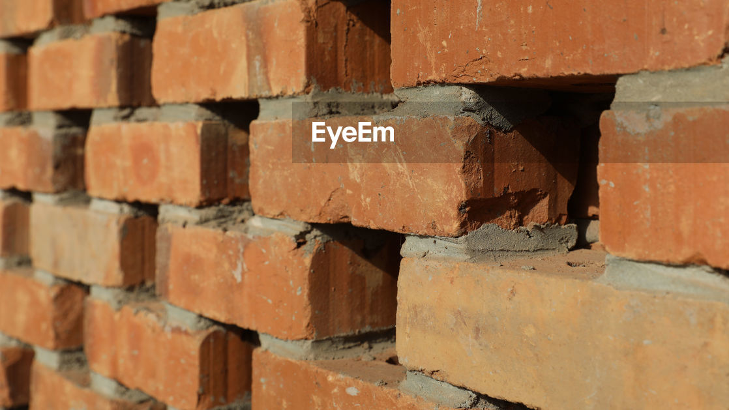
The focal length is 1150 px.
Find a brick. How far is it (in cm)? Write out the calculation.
Position in the image: (416, 174)
Opposite edges: (250, 176), (574, 174)
Apparent span = √((574 - 250)² + (176 - 174)²) = 324 px
Actual span ≈ 18.5 cm
Depth = focal length × actual span / apparent span = 1150 × 18.5 / 324 = 65.7 cm
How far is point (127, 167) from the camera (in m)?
0.894
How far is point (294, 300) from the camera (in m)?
0.728
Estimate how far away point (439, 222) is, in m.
0.634
